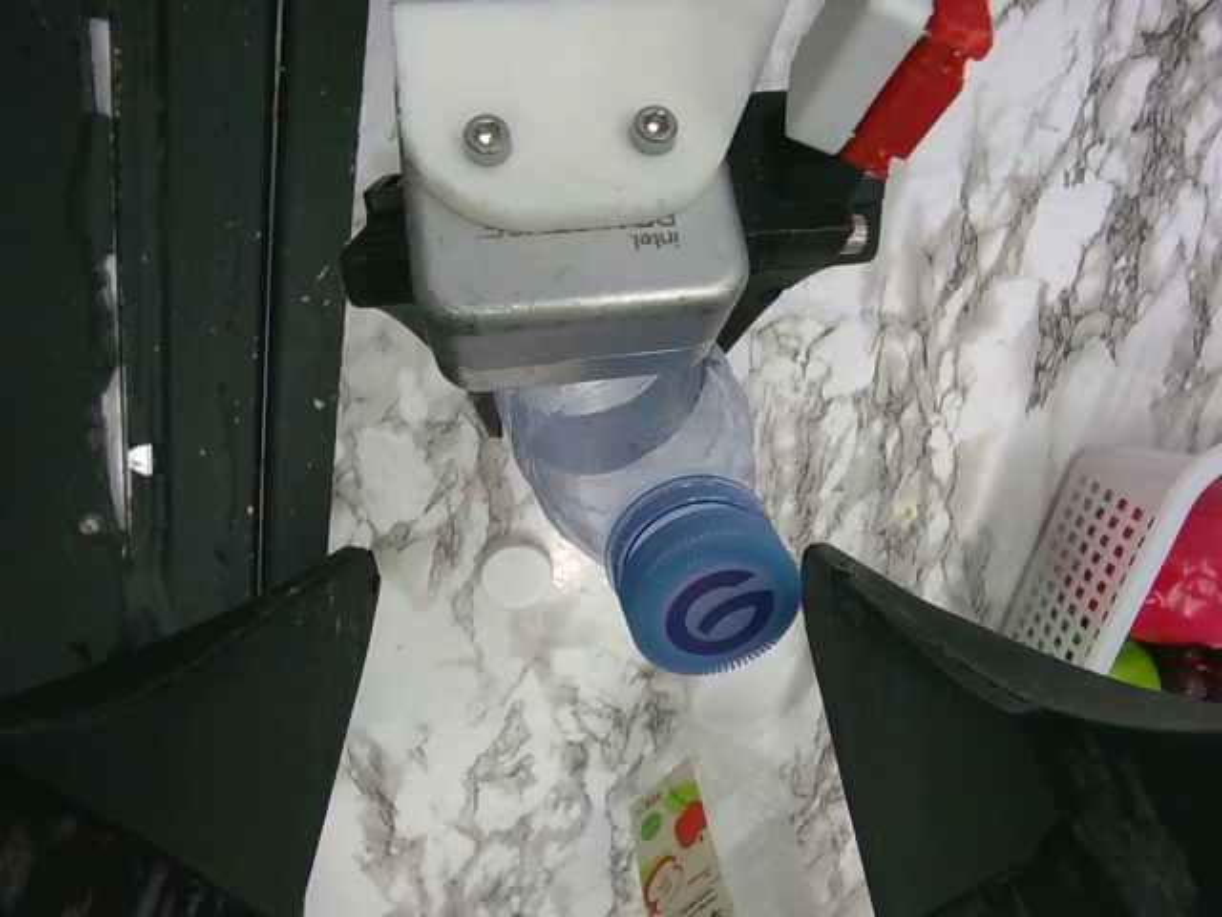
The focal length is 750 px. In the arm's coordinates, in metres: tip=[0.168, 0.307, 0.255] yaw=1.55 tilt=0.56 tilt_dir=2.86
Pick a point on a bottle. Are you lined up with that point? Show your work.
Bottle: at (611, 449)
Going straight down, the gripper lands at: (585, 561)
Gap right in the image ≈ 0.008 m
Gap up in the image ≈ 0.020 m
Image right, in the arm's axes = (cos(yaw), sin(yaw)) = (cos(1.55), sin(1.55)) = (0.021, 1.000)
Image up, in the arm's axes = (-sin(yaw), cos(yaw)) = (-1.000, 0.021)
Move = gap right * image right + gap up * image up = 0.008 * (0.021, 1.000) + 0.020 * (-1.000, 0.021) = (-0.020, 0.008) m
Target = tip + move = (0.168, 0.307) + (-0.020, 0.008) = (0.148, 0.315) m
Distance to move = sqrt((-0.020)^2 + 0.008^2) = 0.022 m
Lined up (within 0.02 m)? 0.022 >= 0.02, so no
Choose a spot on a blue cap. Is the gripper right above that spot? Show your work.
Blue cap: at (711, 608)
Going straight down, the gripper lands at: (585, 561)
Gap right in the image ≈ 0.019 m
Gap up in the image ≈ 0.002 m
Image right, in the arm's axes = (cos(yaw), sin(yaw)) = (cos(1.55), sin(1.55)) = (0.021, 1.000)
Image up, in the arm's axes = (-sin(yaw), cos(yaw)) = (-1.000, 0.021)
Move = gap right * image right + gap up * image up = 0.019 * (0.021, 1.000) + 0.002 * (-1.000, 0.021) = (-0.002, 0.019) m
Target = tip + move = (0.168, 0.307) + (-0.002, 0.019) = (0.166, 0.326) m
Distance to move = sqrt((-0.002)^2 + 0.019^2) = 0.019 m
Lined up (within 0.02 m)? 0.019 < 0.02, so yes
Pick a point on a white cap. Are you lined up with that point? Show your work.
White cap: at (516, 568)
Going straight down, the gripper lands at: (585, 561)
Gap right in the image ≈ -0.010 m
Gap up in the image ≈ -0.121 m
Image right, in the arm's axes = (cos(yaw), sin(yaw)) = (cos(1.55), sin(1.55)) = (0.021, 1.000)
Image up, in the arm's axes = (-sin(yaw), cos(yaw)) = (-1.000, 0.021)
Move = gap right * image right + gap up * image up = -0.010 * (0.021, 1.000) + (-0.121) * (-1.000, 0.021) = (0.121, -0.013) m
Target = tip + move = (0.168, 0.307) + (0.121, -0.013) = (0.289, 0.294) m
Distance to move = sqrt(0.121^2 + (-0.013)^2) = 0.122 m
Lined up (within 0.02 m)? 0.122 >= 0.02, so no
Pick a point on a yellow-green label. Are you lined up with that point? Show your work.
Yellow-green label: at (678, 851)
Going straight down, the gripper lands at: (585, 561)
Gap right in the image ≈ 0.065 m
Gap up in the image ≈ -0.263 m
Image right, in the arm's axes = (cos(yaw), sin(yaw)) = (cos(1.55), sin(1.55)) = (0.021, 1.000)
Image up, in the arm's axes = (-sin(yaw), cos(yaw)) = (-1.000, 0.021)
Move = gap right * image right + gap up * image up = 0.065 * (0.021, 1.000) + (-0.263) * (-1.000, 0.021) = (0.264, 0.059) m
Target = tip + move = (0.168, 0.307) + (0.264, 0.059) = (0.432, 0.366) m
Distance to move = sqrt(0.264^2 + 0.059^2) = 0.271 m
Lined up (within 0.02 m)? 0.271 >= 0.02, so no
